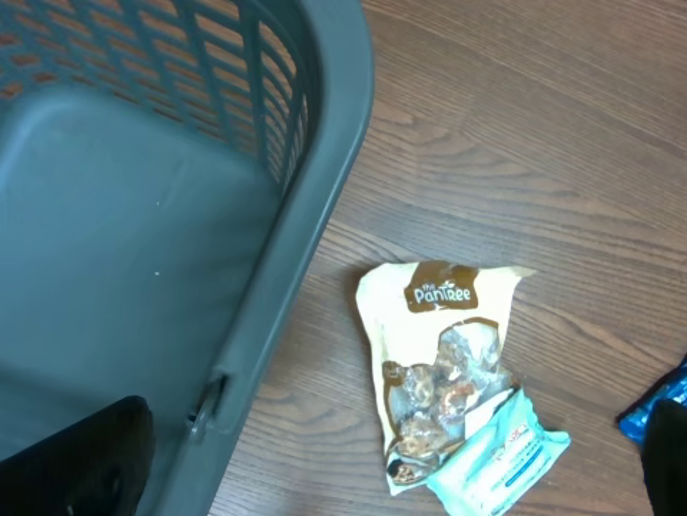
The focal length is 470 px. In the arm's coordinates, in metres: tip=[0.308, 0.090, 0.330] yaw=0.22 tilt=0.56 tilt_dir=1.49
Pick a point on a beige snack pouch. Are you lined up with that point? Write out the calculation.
Beige snack pouch: pixel (432, 303)
Going straight down, the gripper lands at: (324, 322)
Gap right in the image ≈ 0.090 m
Gap up in the image ≈ 0.019 m
Image right, in the arm's axes = (cos(yaw), sin(yaw)) = (cos(0.22), sin(0.22)) = (0.976, 0.218)
Image up, in the arm's axes = (-sin(yaw), cos(yaw)) = (-0.218, 0.976)
Move = gap right × image right + gap up × image up = 0.090 × (0.976, 0.218) + 0.019 × (-0.218, 0.976) = (0.084, 0.038) m
New position = tip + move = (0.308, 0.090) + (0.084, 0.038) = (0.392, 0.128) m
Length of the move = √(0.084² + 0.038²) = 0.092 m
Lined up (within 0.02 m)? 0.092 ≥ 0.02, so no
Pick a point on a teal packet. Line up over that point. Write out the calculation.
Teal packet: pixel (508, 453)
Going straight down, the gripper lands at: (324, 322)
Gap right in the image ≈ 0.162 m
Gap up in the image ≈ -0.114 m
Image right, in the arm's axes = (cos(yaw), sin(yaw)) = (cos(0.22), sin(0.22)) = (0.976, 0.218)
Image up, in the arm's axes = (-sin(yaw), cos(yaw)) = (-0.218, 0.976)
Move = gap right × image right + gap up × image up = 0.162 × (0.976, 0.218) + (-0.114) × (-0.218, 0.976) = (0.183, -0.076) m
New position = tip + move = (0.308, 0.090) + (0.183, -0.076) = (0.491, 0.014) m
Length of the move = √(0.183² + (-0.076)²) = 0.198 m
Lined up to begin with (within 0.02 m)? 0.198 ≥ 0.02, so no
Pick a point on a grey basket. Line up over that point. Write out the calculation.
Grey basket: pixel (149, 122)
Going straight down, the gripper lands at: (324, 322)
Gap right in the image ≈ -0.151 m
Gap up in the image ≈ 0.169 m
Image right, in the arm's axes = (cos(yaw), sin(yaw)) = (cos(0.22), sin(0.22)) = (0.976, 0.218)
Image up, in the arm's axes = (-sin(yaw), cos(yaw)) = (-0.218, 0.976)
Move = gap right × image right + gap up × image up = -0.151 × (0.976, 0.218) + 0.169 × (-0.218, 0.976) = (-0.184, 0.132) m
New position = tip + move = (0.308, 0.090) + (-0.184, 0.132) = (0.124, 0.222) m
Length of the move = √((-0.184)² + 0.132²) = 0.226 m
Lined up to begin with (within 0.02 m)? 0.226 ≥ 0.02, so no
